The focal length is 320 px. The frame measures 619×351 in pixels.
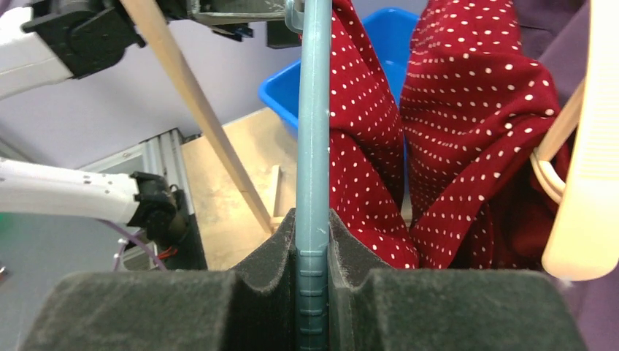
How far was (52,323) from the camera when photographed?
31 mm

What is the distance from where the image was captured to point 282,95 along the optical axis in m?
0.67

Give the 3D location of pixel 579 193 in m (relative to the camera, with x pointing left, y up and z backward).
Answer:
(-0.097, -0.005, -0.115)

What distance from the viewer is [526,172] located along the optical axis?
0.590 feet

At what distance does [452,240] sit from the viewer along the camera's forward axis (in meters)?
0.20

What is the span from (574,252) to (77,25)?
1.303 feet

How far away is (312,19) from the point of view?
0.385 ft

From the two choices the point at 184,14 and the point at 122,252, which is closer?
the point at 184,14

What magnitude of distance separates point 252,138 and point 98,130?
346 millimetres

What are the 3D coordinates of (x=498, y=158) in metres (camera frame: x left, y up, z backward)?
(-0.099, 0.012, -0.171)

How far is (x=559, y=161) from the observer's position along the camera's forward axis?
0.15 metres

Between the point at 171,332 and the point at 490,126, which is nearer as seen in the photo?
the point at 171,332

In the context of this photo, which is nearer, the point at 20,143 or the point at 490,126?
the point at 490,126

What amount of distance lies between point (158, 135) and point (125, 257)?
0.32 metres

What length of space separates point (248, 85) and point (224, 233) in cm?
37.4

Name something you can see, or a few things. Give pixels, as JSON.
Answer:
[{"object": "teal hanger", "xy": [312, 146]}]

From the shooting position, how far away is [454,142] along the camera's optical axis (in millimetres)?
216

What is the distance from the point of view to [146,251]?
0.56 m
